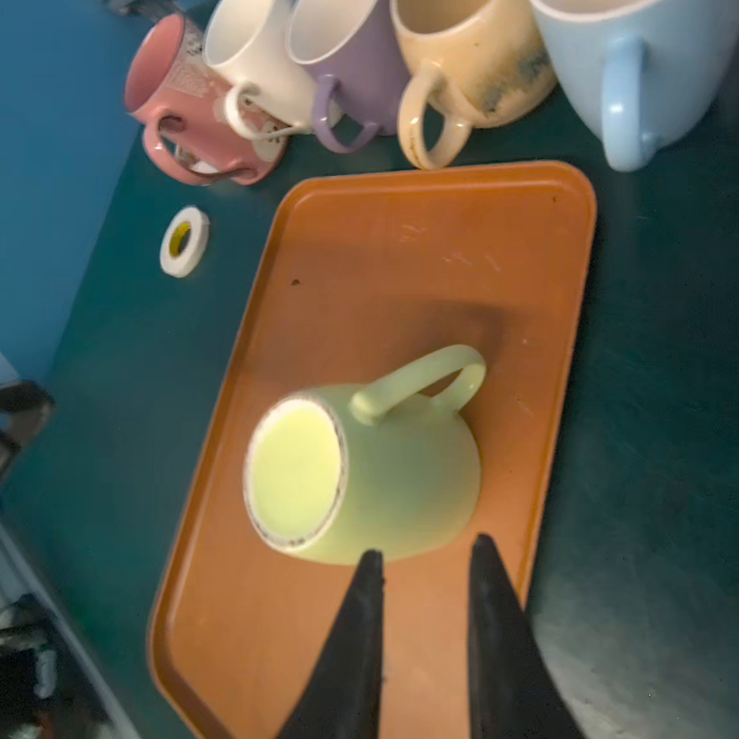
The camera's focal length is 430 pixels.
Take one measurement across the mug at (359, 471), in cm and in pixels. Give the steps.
Real span: about 11.9 cm
Edges: (245, 506), (473, 437)
Apparent span = sqrt((473 - 245)^2 + (506 - 437)^2) = 238 px
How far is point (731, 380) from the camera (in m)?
0.193
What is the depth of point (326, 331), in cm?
33.5
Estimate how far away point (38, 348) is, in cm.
59.2
